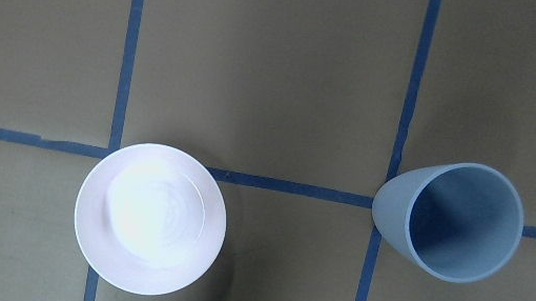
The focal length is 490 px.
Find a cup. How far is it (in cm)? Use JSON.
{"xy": [453, 218], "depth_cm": 39.3}
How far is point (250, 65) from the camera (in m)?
0.408
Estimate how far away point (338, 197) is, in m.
0.423
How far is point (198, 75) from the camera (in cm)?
41.0
